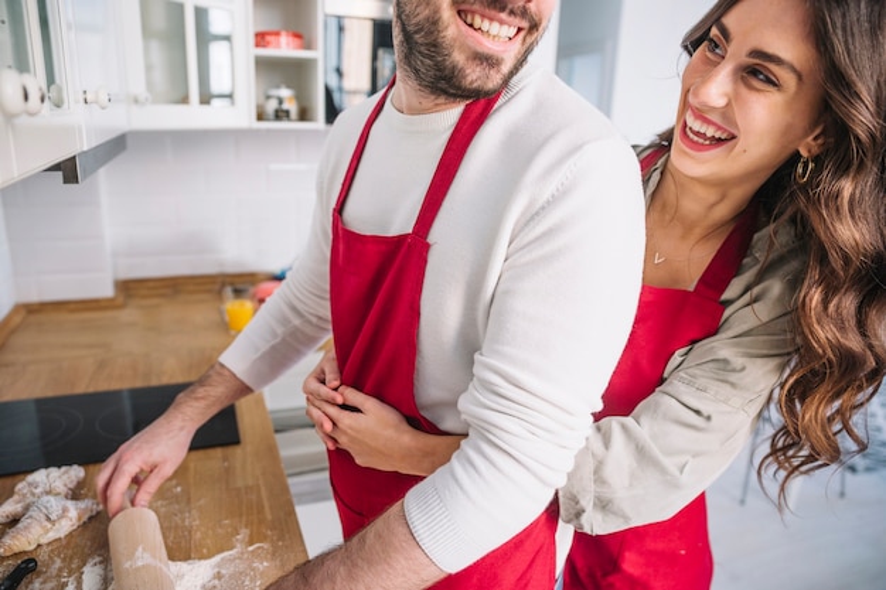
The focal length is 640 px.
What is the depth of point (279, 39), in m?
1.759
